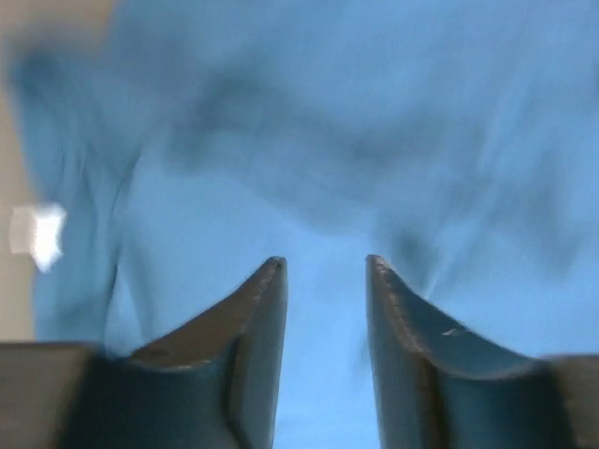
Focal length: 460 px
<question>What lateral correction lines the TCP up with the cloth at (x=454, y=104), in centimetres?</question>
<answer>right 6.4</answer>
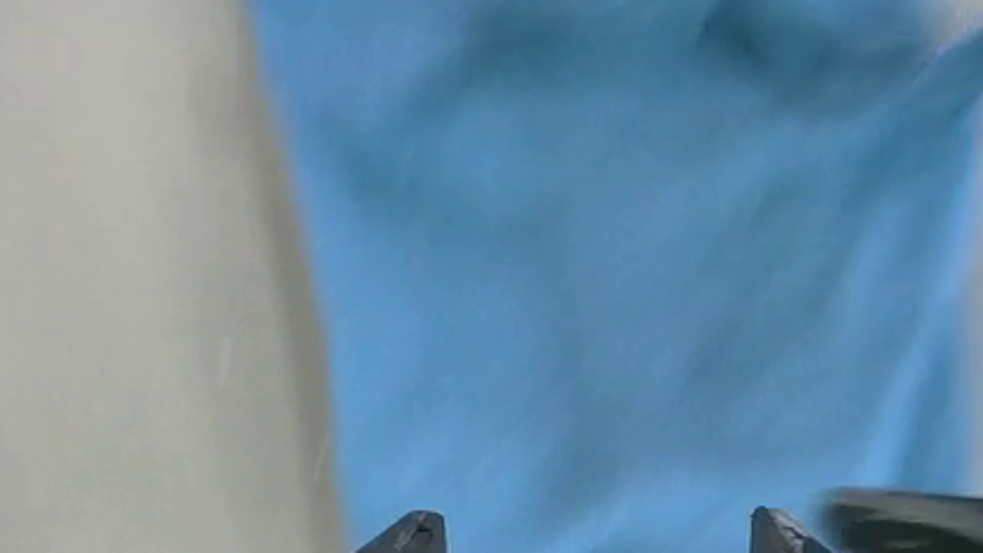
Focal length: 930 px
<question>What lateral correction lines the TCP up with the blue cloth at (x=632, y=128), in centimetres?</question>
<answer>right 1.1</answer>
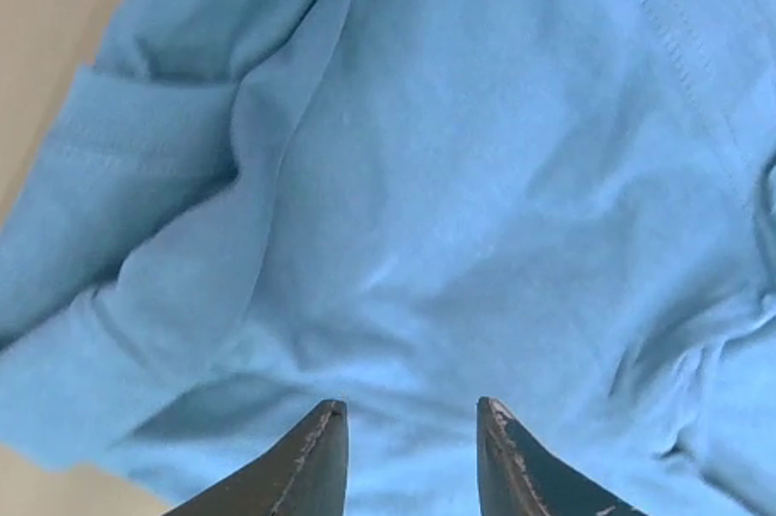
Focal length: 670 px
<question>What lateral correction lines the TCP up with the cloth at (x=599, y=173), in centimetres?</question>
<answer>right 5.8</answer>
